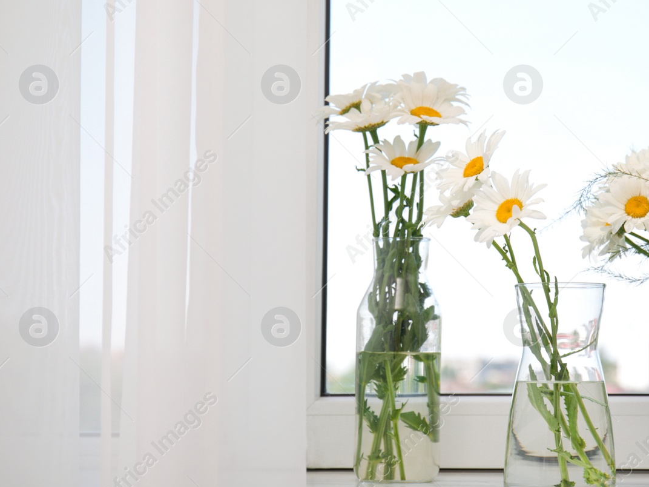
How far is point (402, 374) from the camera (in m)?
0.930
